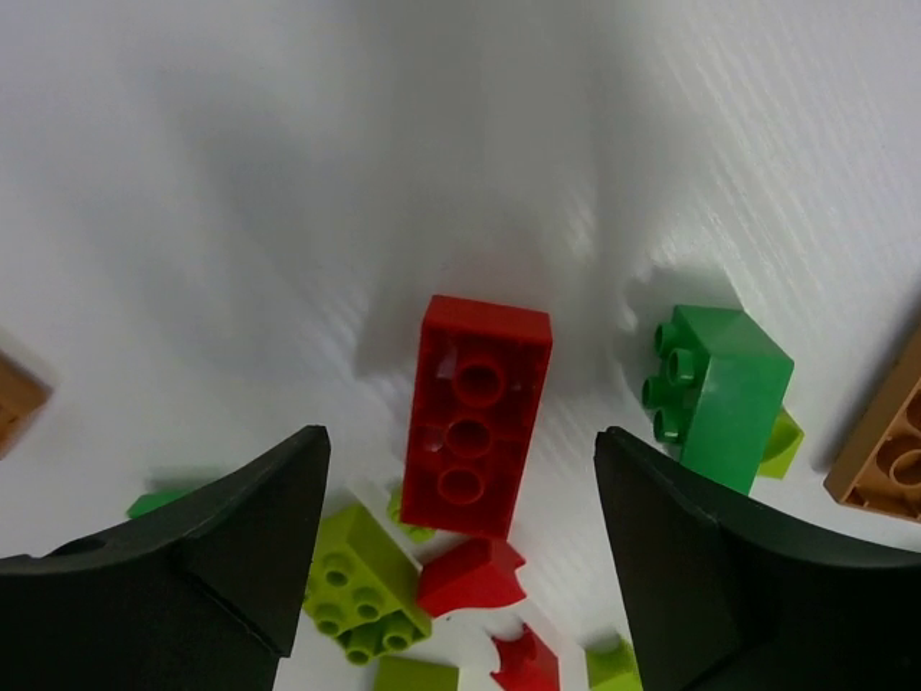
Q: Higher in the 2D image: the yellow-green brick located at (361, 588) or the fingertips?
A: The fingertips are higher in the 2D image.
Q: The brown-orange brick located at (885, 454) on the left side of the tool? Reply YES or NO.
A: NO
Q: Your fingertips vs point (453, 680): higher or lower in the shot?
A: In the shot, the fingertips appear higher than point (453, 680).
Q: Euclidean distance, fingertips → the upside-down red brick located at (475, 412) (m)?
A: The upside-down red brick located at (475, 412) is located 0.007 meters from the end effector's fingertips.
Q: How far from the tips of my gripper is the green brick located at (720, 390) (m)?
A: The green brick located at (720, 390) sits 0.064 meters from the gripper's fingertips.
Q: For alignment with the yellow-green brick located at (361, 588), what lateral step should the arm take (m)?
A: Measured sideways from the fingers, the position of the yellow-green brick located at (361, 588) is 0.032 meters left.
